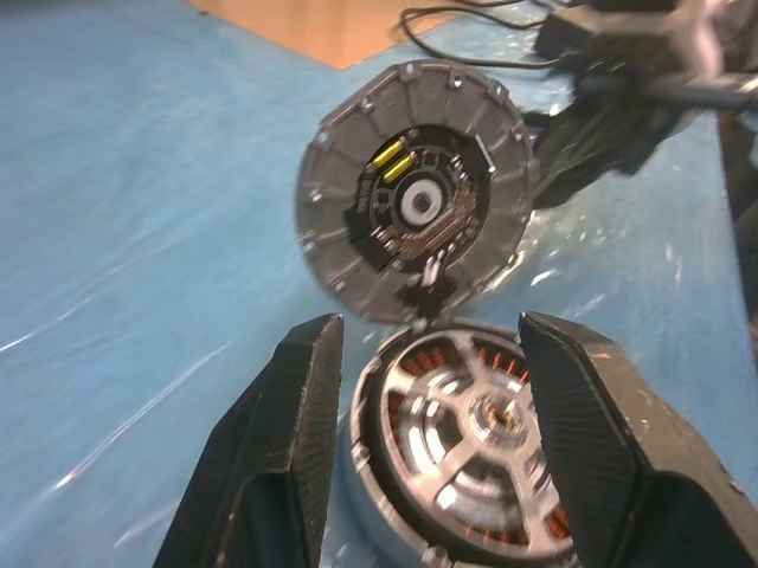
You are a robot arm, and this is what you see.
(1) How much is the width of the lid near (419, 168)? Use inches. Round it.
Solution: About 3 in
